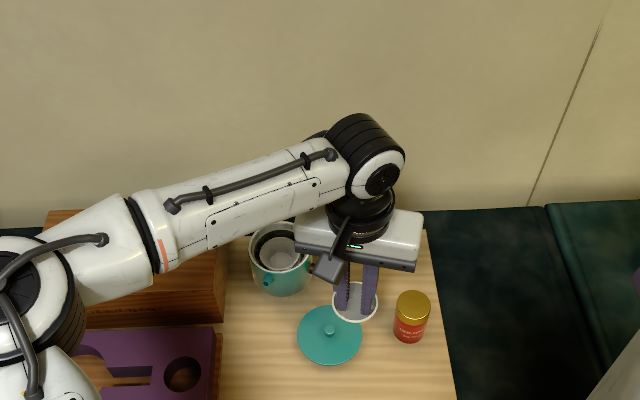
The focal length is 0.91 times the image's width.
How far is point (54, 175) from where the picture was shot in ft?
3.024

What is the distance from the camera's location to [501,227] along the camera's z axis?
92.9cm

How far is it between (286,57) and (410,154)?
0.871 ft

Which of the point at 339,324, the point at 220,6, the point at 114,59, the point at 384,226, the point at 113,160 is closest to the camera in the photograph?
the point at 384,226

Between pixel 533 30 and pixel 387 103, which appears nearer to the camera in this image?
pixel 533 30

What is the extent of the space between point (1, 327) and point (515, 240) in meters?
0.749

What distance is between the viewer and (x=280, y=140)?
879mm

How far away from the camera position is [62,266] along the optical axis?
1.255ft

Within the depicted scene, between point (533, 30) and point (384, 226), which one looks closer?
point (384, 226)

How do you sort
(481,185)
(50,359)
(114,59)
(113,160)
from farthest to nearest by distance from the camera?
(481,185), (113,160), (114,59), (50,359)

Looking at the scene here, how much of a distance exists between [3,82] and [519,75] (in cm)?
69.4

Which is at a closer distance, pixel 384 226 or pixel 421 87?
pixel 384 226

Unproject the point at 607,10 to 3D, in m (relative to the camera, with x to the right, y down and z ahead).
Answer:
(0.356, -0.235, 0.724)

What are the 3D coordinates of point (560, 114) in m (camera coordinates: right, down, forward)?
(0.353, -0.126, 0.858)

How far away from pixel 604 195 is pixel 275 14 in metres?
0.661

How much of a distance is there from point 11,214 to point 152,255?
2.298 ft

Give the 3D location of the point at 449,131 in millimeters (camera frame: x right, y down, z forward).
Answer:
(194, -103, 877)

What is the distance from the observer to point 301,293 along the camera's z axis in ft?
2.795

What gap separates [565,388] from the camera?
0.764 meters

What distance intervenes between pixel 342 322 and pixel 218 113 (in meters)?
0.343

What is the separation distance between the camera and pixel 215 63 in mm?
765

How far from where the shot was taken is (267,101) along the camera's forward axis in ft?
2.686

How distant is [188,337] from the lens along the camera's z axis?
0.762m
